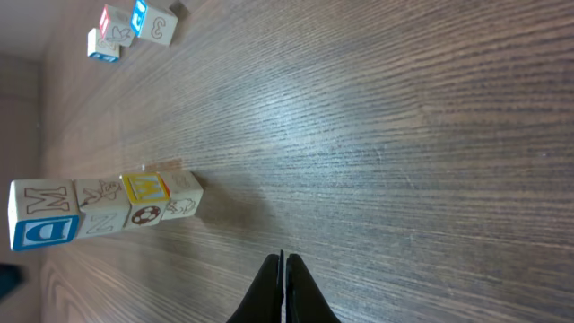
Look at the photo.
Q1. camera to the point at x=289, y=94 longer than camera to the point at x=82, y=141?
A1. No

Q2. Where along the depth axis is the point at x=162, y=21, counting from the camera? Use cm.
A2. 27.1

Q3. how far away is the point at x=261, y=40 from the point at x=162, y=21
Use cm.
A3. 13.0

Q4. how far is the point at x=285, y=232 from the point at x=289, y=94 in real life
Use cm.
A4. 8.7

